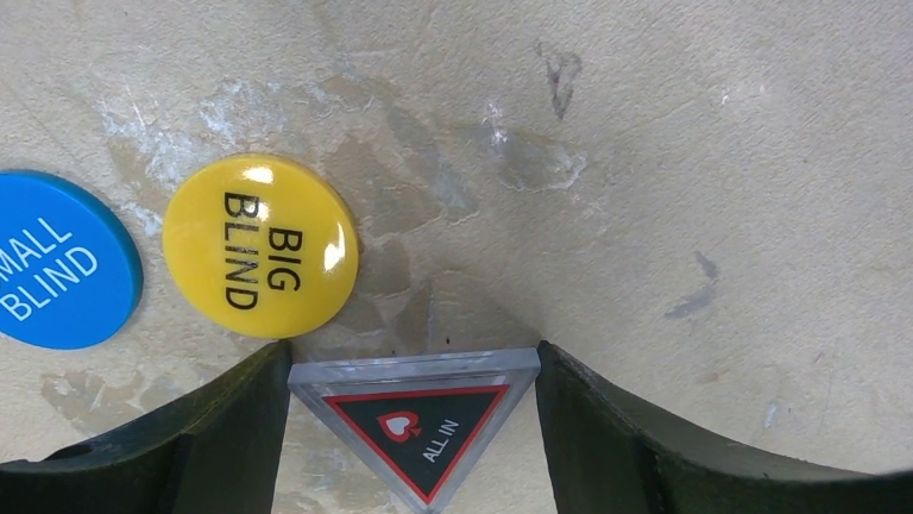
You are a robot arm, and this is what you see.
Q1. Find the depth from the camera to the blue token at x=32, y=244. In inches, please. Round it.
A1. 5 inches

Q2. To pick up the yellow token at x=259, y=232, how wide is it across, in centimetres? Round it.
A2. 5 centimetres

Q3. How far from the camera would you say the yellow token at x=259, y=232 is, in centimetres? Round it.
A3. 13 centimetres

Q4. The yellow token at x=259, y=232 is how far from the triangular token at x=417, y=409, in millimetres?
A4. 67 millimetres

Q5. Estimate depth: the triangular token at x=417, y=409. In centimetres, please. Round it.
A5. 15 centimetres

